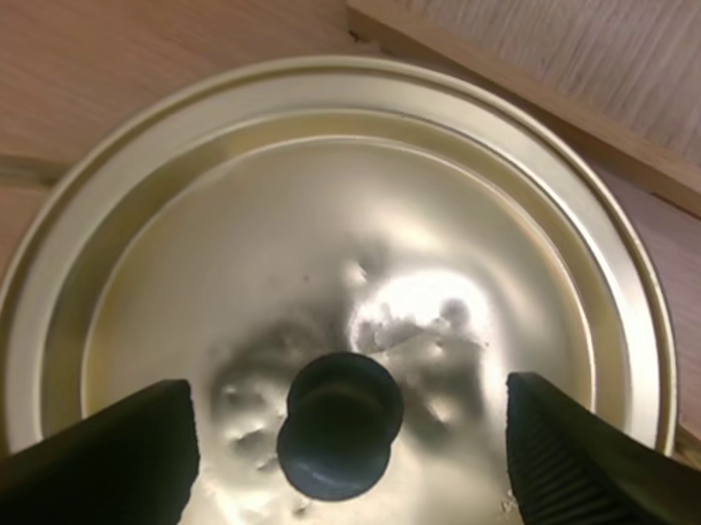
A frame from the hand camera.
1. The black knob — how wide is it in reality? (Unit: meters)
Approx. 0.023 m
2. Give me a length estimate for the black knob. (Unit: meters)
Approx. 0.035 m
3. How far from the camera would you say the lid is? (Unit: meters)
Approx. 0.141 m
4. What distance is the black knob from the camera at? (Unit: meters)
Approx. 0.113 m
